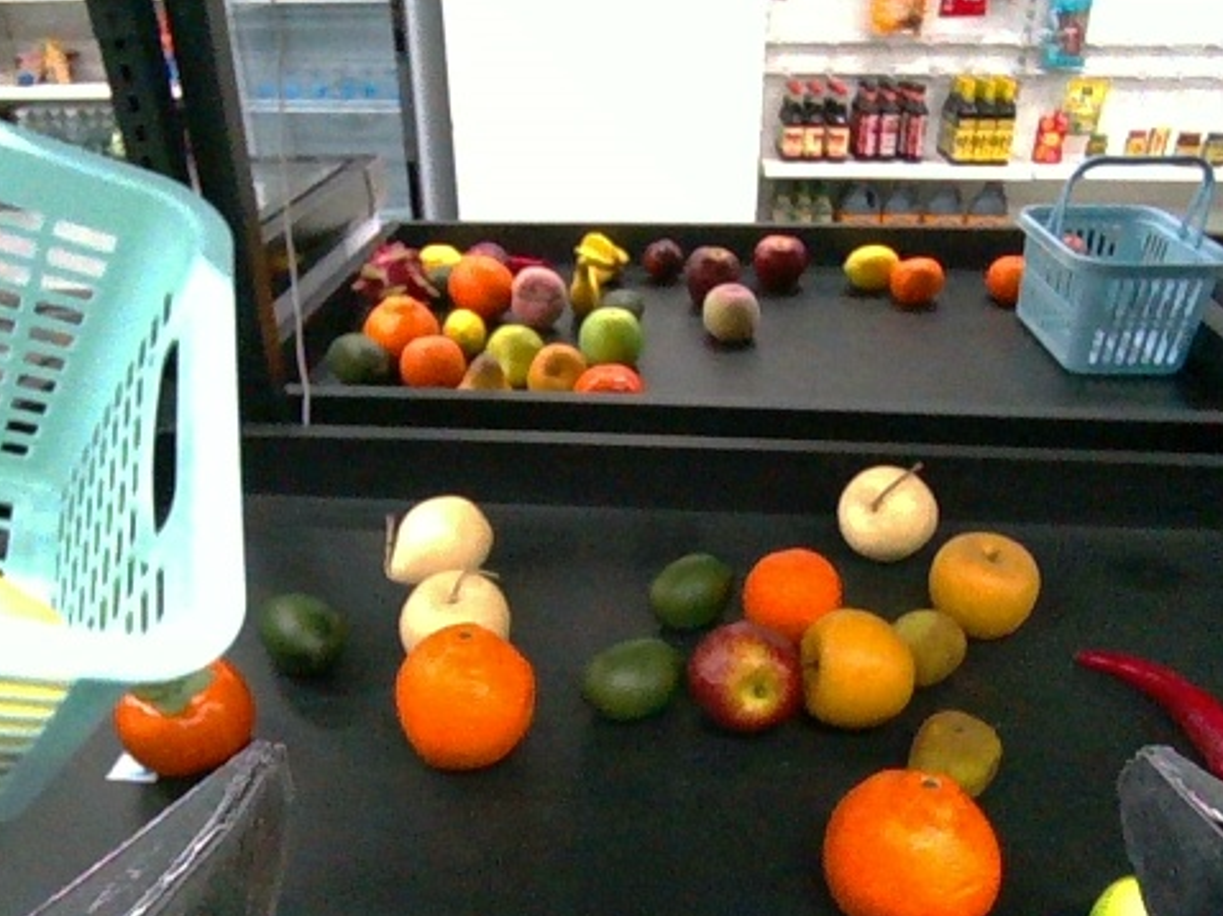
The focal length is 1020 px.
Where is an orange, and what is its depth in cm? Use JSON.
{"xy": [912, 850], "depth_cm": 55.8}
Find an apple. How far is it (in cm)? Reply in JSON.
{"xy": [743, 663], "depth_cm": 71.9}
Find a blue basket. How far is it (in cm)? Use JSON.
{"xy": [14, 298], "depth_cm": 50.2}
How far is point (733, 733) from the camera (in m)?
0.744
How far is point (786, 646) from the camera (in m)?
0.737
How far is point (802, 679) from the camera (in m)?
0.737
